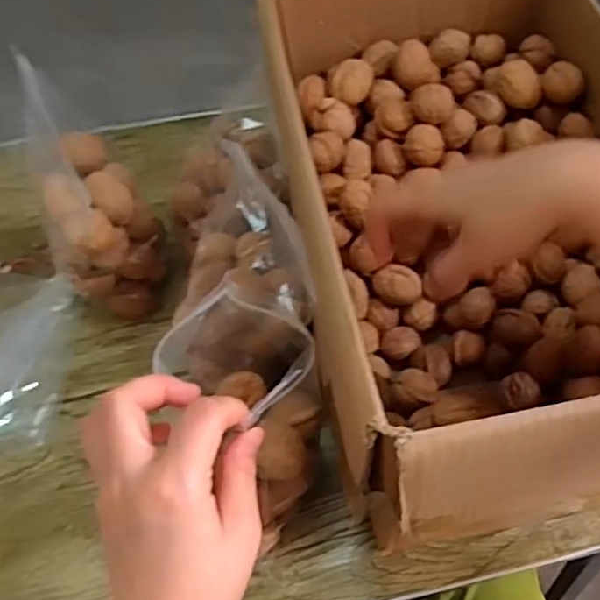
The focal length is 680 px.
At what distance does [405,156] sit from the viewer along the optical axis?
1.846 feet

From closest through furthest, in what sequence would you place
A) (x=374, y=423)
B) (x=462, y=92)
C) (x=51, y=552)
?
(x=374, y=423)
(x=51, y=552)
(x=462, y=92)

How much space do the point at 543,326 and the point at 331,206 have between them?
19.1cm

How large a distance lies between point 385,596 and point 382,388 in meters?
0.151

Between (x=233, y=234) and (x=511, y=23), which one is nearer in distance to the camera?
(x=233, y=234)

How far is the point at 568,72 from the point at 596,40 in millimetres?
31

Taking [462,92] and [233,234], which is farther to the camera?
[462,92]

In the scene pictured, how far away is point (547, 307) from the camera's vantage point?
516 mm

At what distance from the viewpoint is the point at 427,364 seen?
518 millimetres

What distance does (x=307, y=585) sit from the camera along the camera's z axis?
463mm

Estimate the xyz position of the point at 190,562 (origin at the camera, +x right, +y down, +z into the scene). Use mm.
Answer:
(-50, 122, 311)

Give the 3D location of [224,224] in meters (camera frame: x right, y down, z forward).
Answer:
(-0.050, -0.051, 0.518)

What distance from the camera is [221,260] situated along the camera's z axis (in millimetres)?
513

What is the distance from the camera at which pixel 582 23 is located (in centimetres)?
54.1

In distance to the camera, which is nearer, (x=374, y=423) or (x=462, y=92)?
(x=374, y=423)

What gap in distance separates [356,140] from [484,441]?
1.077 ft

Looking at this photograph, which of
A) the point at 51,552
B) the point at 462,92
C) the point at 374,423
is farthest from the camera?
the point at 462,92

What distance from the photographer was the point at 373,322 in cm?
55.1

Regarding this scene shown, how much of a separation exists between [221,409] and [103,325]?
0.312m

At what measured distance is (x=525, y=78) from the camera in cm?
55.9

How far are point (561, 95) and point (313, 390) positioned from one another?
12.69 inches

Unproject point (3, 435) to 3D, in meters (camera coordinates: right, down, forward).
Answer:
(-0.226, 0.110, 0.564)

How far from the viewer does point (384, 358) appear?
54.2 centimetres
